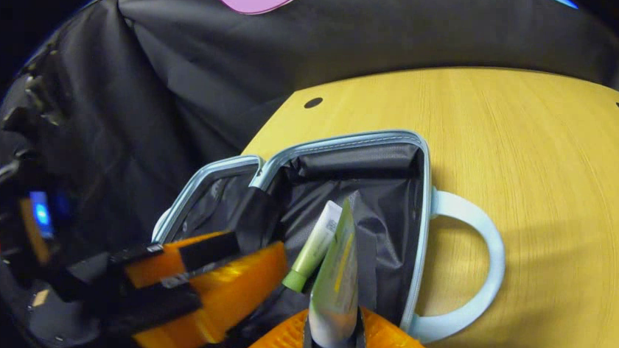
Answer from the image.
which one closer to camera, the slim tube @ (314, 243) or the suitcase @ (423, 217)? Answer in JSON.
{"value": "suitcase"}

From where the camera is, is pixel (275, 304) the more distant one compared to pixel (151, 87)? Answer in JSON.
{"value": false}

Can you measure the slim tube @ (314, 243) to the suitcase @ (423, 217), in mm? Roughly is fine. Answer in JSON.
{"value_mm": 126}

Please report the distance between the lens and pixel (293, 245). Give it in mm. Roughly is fine. Answer in JSON.
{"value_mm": 306}

